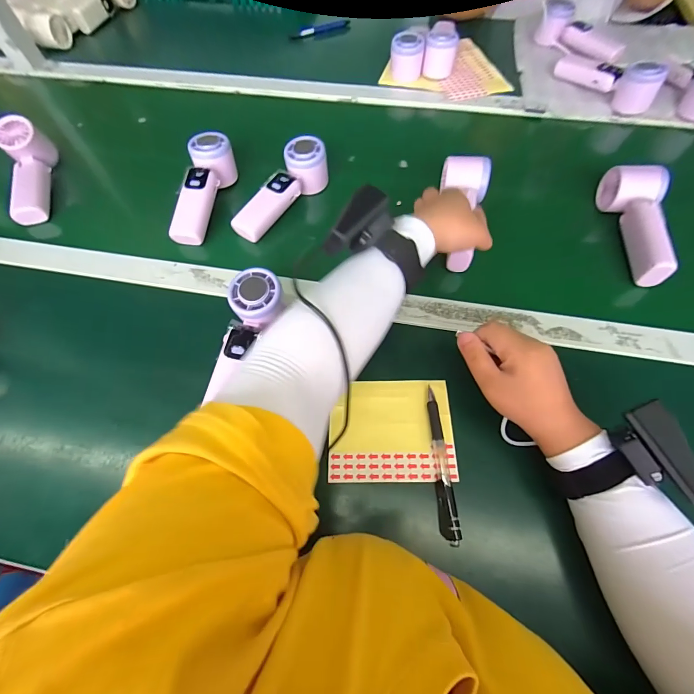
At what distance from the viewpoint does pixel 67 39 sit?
28.32 inches

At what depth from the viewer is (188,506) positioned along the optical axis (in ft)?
0.495

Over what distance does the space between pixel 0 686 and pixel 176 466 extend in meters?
0.083

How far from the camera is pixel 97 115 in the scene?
31.14 inches

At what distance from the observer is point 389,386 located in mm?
364

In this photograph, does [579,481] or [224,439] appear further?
[579,481]

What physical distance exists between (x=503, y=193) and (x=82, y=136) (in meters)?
1.010

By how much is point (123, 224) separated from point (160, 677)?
114.2 cm

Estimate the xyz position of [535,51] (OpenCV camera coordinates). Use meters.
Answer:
(0.361, -0.568, 0.674)

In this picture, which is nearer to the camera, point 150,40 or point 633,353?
point 633,353

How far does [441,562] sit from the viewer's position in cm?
29.7

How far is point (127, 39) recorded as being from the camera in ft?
2.650

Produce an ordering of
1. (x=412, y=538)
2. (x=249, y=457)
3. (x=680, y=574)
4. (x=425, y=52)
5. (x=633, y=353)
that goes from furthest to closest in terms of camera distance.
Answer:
(x=425, y=52)
(x=633, y=353)
(x=412, y=538)
(x=680, y=574)
(x=249, y=457)

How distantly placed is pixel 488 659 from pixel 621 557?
0.133m

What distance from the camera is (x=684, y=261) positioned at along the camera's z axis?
2.033 ft

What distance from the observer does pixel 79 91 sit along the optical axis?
0.744 m

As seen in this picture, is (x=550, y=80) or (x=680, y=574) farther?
(x=550, y=80)

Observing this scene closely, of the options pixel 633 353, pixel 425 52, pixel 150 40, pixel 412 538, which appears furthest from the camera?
pixel 150 40

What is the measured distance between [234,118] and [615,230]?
0.664 m

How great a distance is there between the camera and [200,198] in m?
0.465

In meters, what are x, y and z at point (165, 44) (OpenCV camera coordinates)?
(-0.430, -0.720, 0.833)

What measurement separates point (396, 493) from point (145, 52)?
1089 mm

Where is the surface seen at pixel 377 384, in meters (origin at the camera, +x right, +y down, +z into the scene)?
(0.031, 0.039, 0.364)
